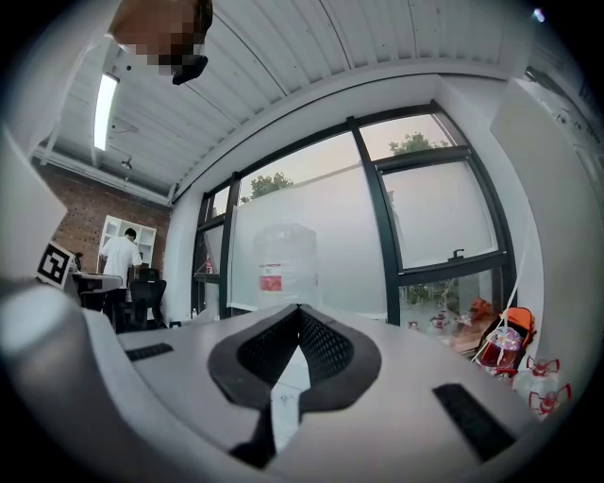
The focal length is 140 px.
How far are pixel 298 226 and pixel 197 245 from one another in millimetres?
2280

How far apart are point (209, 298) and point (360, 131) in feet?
9.775

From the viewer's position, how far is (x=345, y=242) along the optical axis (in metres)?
1.040

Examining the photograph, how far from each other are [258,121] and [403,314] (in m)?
2.189

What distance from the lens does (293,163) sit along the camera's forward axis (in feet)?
4.954

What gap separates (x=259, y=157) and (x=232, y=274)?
1524mm

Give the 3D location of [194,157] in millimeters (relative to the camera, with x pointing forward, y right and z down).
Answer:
(1768, -1711, -1266)

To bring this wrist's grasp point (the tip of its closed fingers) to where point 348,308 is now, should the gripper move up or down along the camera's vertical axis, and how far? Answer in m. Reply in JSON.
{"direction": "down", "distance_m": 0.467}

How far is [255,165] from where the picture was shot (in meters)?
1.772

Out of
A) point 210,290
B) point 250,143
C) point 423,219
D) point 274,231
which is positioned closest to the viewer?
point 274,231

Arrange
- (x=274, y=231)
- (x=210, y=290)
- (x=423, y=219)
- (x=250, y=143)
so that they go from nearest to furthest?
(x=274, y=231), (x=423, y=219), (x=250, y=143), (x=210, y=290)

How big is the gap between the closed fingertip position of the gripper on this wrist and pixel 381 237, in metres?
0.921

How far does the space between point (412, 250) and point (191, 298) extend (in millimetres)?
2815

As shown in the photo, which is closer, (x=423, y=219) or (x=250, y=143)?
(x=423, y=219)

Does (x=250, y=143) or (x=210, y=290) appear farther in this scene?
(x=210, y=290)

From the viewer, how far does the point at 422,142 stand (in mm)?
901

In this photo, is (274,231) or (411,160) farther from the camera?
(411,160)

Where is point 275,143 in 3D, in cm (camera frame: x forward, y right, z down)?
(151.2, -32.9, -111.1)

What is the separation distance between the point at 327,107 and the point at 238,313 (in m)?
2.446

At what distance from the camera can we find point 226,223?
170.7 cm

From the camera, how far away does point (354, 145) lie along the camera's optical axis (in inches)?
46.88

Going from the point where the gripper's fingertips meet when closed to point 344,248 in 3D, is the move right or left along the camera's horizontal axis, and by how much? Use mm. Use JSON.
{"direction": "right", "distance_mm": 323}

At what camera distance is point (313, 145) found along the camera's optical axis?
4.699ft

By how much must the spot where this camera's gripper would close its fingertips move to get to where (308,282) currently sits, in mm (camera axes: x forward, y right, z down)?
(406, 28, 118)

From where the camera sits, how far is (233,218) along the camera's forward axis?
5.740 feet

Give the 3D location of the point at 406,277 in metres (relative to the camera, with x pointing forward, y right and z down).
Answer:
(0.758, 0.648, 0.258)

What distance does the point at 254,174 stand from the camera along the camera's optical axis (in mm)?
1818
